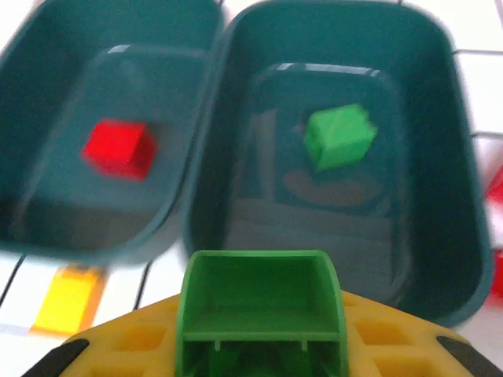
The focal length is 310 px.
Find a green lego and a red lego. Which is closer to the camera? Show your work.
Green lego: at (259, 292), depth ≈ 9.3 cm
Red lego: at (119, 148), depth ≈ 23.2 cm
Compare the depths: 9.3 < 23.2
Closer: green lego
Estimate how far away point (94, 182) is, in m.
0.256
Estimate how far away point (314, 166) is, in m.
0.252
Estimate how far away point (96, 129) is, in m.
0.240
